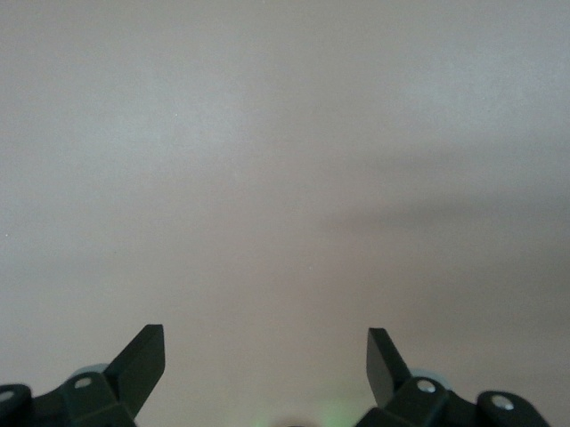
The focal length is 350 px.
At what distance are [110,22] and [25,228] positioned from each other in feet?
1.26

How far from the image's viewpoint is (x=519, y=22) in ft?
1.72

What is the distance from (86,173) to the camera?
23.05 inches

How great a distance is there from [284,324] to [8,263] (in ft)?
1.69

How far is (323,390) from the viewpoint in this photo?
2.192ft

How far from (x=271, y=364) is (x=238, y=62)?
21.28 inches

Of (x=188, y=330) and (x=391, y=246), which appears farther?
(x=188, y=330)

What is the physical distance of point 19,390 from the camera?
0.10 metres

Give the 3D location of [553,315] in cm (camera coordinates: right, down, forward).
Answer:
(48.5, 17.9, 62.4)

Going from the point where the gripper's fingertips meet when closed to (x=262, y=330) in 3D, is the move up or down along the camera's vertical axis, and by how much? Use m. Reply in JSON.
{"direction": "down", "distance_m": 0.149}

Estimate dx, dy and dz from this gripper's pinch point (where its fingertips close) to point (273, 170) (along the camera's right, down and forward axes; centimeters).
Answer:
(-1.3, -14.1, 41.5)

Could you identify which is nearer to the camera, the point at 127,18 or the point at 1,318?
the point at 127,18

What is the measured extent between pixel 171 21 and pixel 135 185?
268 mm

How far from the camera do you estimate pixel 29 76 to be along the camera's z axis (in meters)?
0.55

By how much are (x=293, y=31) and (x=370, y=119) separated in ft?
0.60

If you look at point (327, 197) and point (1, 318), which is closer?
point (327, 197)

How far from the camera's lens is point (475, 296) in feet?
2.04

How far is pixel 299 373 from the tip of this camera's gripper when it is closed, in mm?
551

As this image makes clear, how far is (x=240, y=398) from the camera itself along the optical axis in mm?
675

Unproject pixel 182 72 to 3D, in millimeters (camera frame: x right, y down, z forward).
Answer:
(-169, -232, 549)

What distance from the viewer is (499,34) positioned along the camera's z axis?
52.8cm

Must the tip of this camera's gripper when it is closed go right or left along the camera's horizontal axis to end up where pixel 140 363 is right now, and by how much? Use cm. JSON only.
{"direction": "left", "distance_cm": 4.4}

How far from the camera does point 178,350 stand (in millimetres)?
654

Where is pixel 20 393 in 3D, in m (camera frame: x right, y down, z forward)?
(-0.076, 0.050, 0.097)

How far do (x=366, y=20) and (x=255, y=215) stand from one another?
35.7 centimetres
